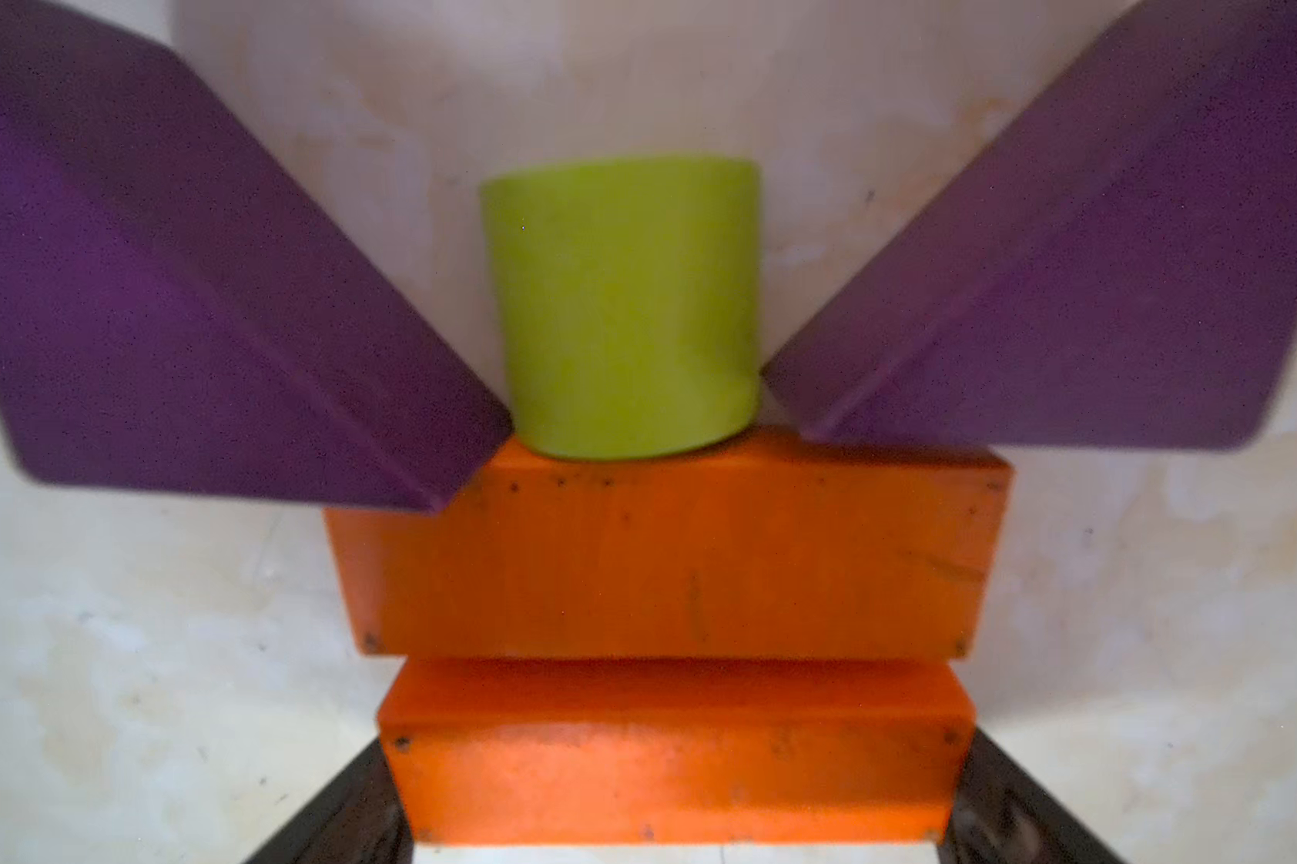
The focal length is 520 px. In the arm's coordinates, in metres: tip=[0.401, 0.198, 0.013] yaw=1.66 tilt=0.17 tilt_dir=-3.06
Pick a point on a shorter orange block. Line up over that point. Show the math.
Shorter orange block: pixel (675, 768)
Where the gripper would land: (658, 752)
Gap right in the picture ≈ 0.002 m
Gap up in the picture ≈ 0.011 m (measured parallel to the ground, though from here the point appears below the landing spot)
Picture right, in the arm's axes = (cos(yaw), sin(yaw)) = (cos(1.66), sin(1.66)) = (-0.089, 0.996)
Picture up, in the arm's axes = (-sin(yaw), cos(yaw)) = (-0.996, -0.089)
Move = gap right × picture right + gap up × picture up = 0.002 × (-0.089, 0.996) + 0.011 × (-0.996, -0.089) = (-0.011, 0.001) m
Goal = tip + move = (0.401, 0.198) + (-0.011, 0.001) = (0.390, 0.199) m
Length of the move = √((-0.011)² + 0.001²) = 0.011 m
Lined up to begin with (within 0.02 m)? 0.011 < 0.02, so yes
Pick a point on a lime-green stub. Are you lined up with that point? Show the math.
Lime-green stub: pixel (623, 304)
Where the gripper would land: (658, 752)
Gap right in the picture ≈ -0.004 m
Gap up in the picture ≈ 0.075 m
Picture right, in the arm's axes = (cos(yaw), sin(yaw)) = (cos(1.66), sin(1.66)) = (-0.089, 0.996)
Picture up, in the arm's axes = (-sin(yaw), cos(yaw)) = (-0.996, -0.089)
Move = gap right × picture right + gap up × picture up = -0.004 × (-0.089, 0.996) + 0.075 × (-0.996, -0.089) = (-0.074, -0.011) m
Goal = tip + move = (0.401, 0.198) + (-0.074, -0.011) = (0.327, 0.187) m
Length of the move = √((-0.074)² + (-0.011)²) = 0.075 m
Lined up (within 0.02 m)? 0.075 ≥ 0.02, so no
